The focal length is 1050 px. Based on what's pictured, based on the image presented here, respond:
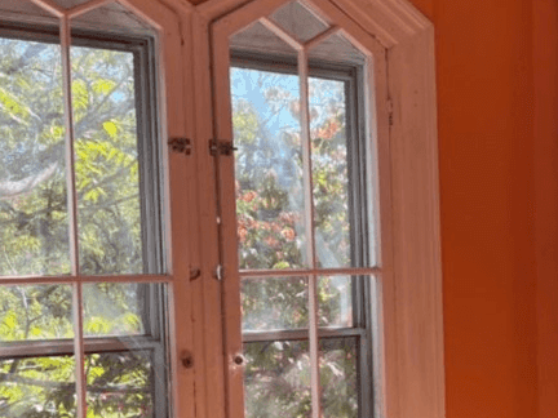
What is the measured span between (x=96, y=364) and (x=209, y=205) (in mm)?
522

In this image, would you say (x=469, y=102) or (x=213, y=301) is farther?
(x=469, y=102)

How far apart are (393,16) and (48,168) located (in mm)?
1167

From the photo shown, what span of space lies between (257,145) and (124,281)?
1.82 feet

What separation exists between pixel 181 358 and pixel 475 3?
1536mm

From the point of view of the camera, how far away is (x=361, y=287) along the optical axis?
3202 mm

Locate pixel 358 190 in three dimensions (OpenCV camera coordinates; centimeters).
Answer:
(24, -6, 320)

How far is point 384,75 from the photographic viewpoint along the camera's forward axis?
3242 millimetres

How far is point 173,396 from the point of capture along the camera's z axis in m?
2.82

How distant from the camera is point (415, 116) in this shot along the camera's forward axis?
3276mm

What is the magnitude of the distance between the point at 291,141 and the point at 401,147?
378mm

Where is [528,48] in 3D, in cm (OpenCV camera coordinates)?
(84, -55, 353)

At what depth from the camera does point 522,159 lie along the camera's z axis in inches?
138

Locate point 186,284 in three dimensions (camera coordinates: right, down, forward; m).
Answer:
(-0.24, 0.20, 2.85)

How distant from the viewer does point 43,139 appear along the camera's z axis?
8.89 feet

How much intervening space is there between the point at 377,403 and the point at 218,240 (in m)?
0.73

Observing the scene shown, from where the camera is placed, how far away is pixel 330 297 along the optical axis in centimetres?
313

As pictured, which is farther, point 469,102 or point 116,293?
point 469,102

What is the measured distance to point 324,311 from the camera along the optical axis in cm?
311

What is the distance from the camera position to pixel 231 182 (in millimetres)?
2950
